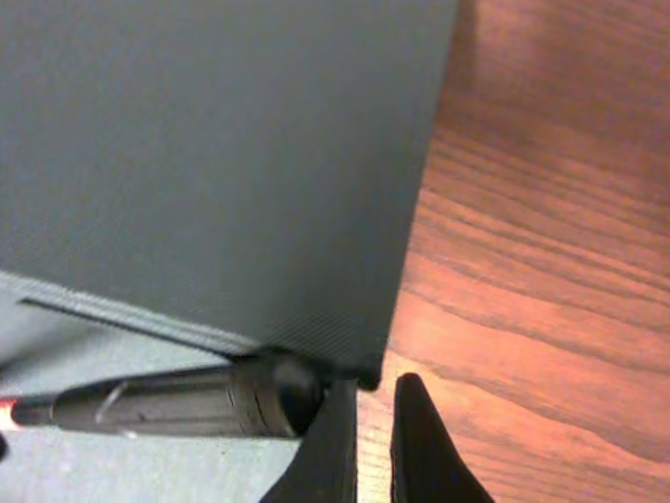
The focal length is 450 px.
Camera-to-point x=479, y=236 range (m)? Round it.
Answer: About 0.18 m.
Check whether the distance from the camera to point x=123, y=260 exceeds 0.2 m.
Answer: No.
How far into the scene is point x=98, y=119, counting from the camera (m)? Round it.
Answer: About 0.11 m.
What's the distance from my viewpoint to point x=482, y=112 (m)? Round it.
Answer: About 0.17 m.
